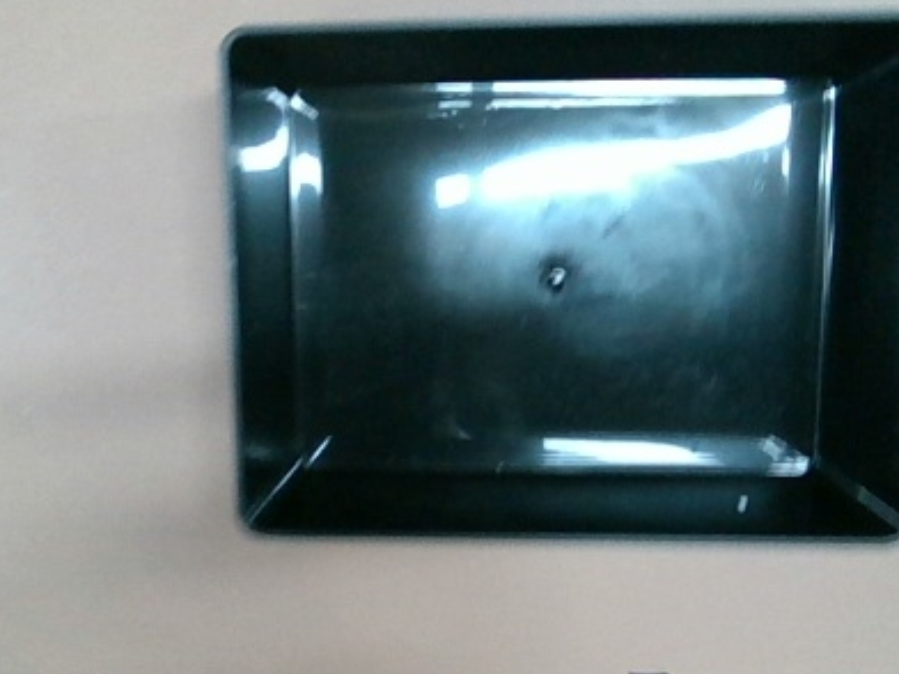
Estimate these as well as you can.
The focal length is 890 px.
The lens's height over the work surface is 20.0 inches.
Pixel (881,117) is 1.6 inches above the work surface.
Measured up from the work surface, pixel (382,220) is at 0.0 inches.
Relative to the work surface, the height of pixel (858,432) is 1.5 inches.
